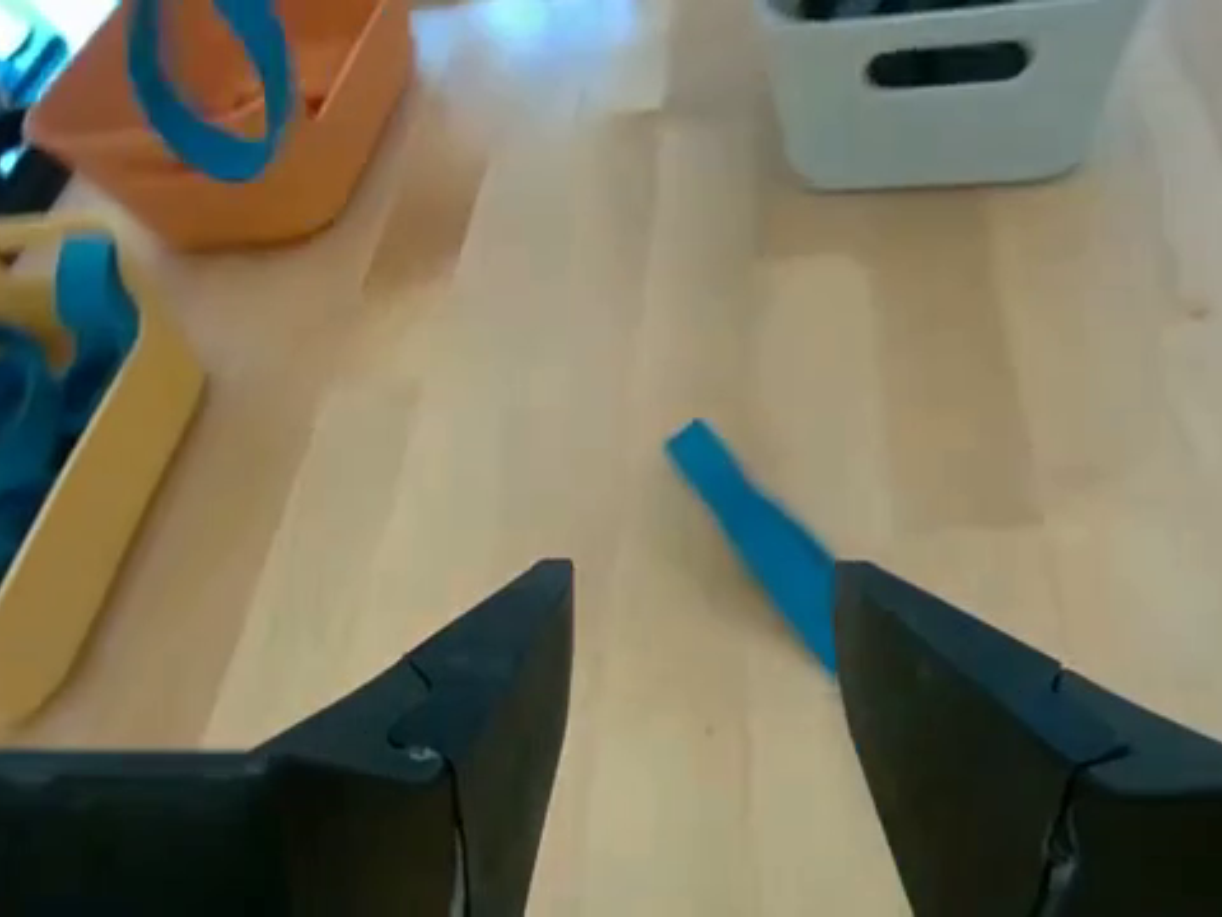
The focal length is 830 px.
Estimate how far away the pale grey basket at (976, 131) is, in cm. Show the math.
Real span ≈ 12.2 cm
Edge pixels: (775, 95), (1106, 95)
Apparent span = 1106 - 775 = 331 px
Distance = focal length * real span / apparent span = 830 * 12.2 / 331 = 30.6 cm
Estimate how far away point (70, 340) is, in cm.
38.6
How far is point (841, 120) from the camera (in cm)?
33.0
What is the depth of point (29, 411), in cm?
33.2
